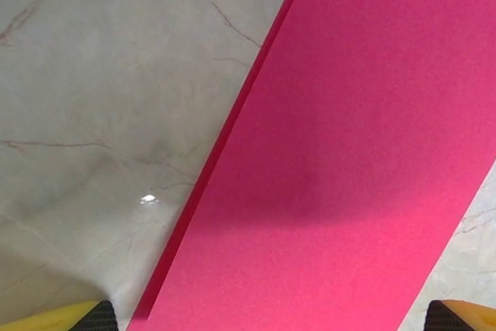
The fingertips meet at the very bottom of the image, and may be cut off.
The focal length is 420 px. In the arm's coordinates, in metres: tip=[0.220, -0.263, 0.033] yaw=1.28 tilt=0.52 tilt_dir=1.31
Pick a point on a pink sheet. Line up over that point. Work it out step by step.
Pink sheet: at (422, 25)
Where the gripper would land: (234, 278)
Error right in the image ≈ 0.051 m
Error up in the image ≈ 0.058 m
Image right, in the arm's axes = (cos(yaw), sin(yaw)) = (cos(1.28), sin(1.28)) = (0.287, 0.958)
Image up, in the arm's axes = (-sin(yaw), cos(yaw)) = (-0.958, 0.287)
Move = error right · image right + error up · image up = 0.051 · (0.287, 0.958) + 0.058 · (-0.958, 0.287) = (-0.041, 0.066) m
Goal = tip + move = (0.220, -0.263) + (-0.041, 0.066) = (0.179, -0.197) m
Distance to move = √((-0.041)² + 0.066²) = 0.078 m
Lined up already (within 0.02 m)? 0.078 ≥ 0.02, so no
